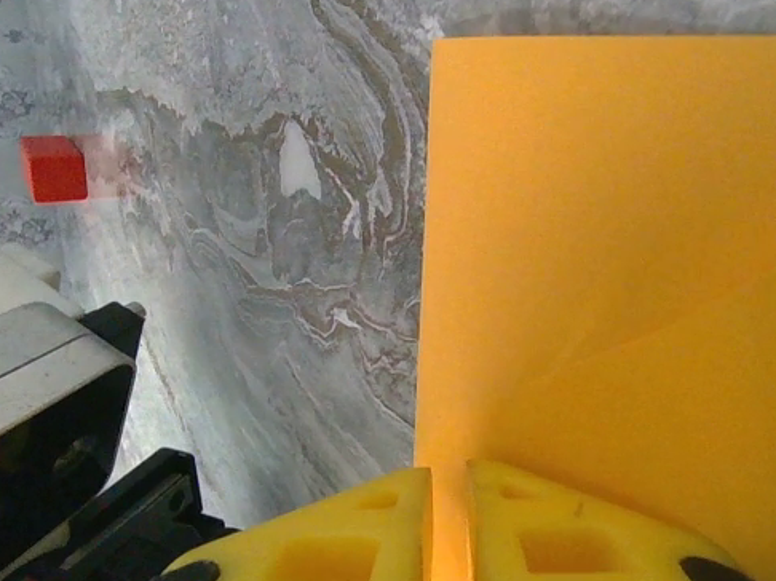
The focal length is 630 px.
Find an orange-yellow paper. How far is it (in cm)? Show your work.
Pixel: (688, 292)
Edge pixels: (684, 39), (684, 524)
Apparent size = 524 - 39 = 485 px
Real size: about 5.1 cm
Distance = focal length * real size / apparent size = 630 * 5.1 / 485 = 6.6 cm
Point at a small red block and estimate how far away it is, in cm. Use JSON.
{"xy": [53, 162], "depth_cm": 38.6}
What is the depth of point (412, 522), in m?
0.073
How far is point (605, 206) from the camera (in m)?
0.070
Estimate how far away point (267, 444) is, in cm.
18.8
